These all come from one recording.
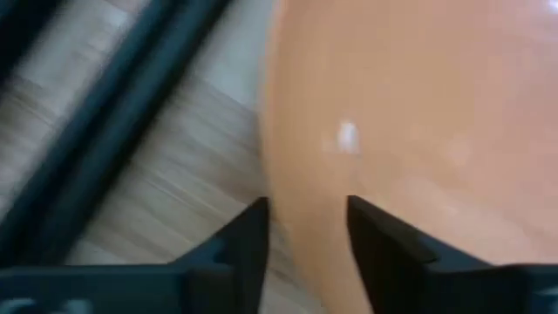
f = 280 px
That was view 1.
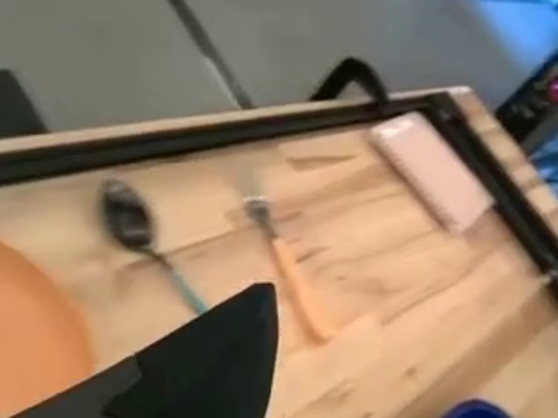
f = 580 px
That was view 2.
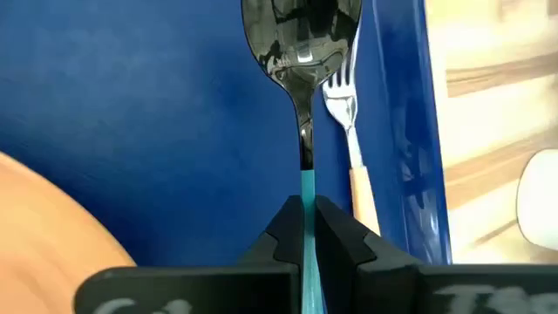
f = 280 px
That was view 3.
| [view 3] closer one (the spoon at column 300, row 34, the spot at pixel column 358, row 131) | the spoon at column 300, row 34 |
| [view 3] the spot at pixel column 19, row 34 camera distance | 12 cm |
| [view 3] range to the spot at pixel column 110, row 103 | 13 cm |
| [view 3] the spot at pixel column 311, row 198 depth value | 10 cm |
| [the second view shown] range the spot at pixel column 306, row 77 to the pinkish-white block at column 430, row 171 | 171 cm |
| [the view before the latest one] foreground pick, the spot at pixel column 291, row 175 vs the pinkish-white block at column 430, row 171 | the spot at pixel column 291, row 175 |
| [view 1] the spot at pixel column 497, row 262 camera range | 14 cm |
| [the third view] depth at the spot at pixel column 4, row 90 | 11 cm |
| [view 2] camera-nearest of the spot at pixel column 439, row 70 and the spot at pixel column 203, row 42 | the spot at pixel column 203, row 42 |
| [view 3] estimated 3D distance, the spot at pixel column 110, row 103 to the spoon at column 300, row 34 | 9 cm |
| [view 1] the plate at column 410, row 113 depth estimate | 13 cm |
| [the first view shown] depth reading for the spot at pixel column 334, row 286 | 12 cm |
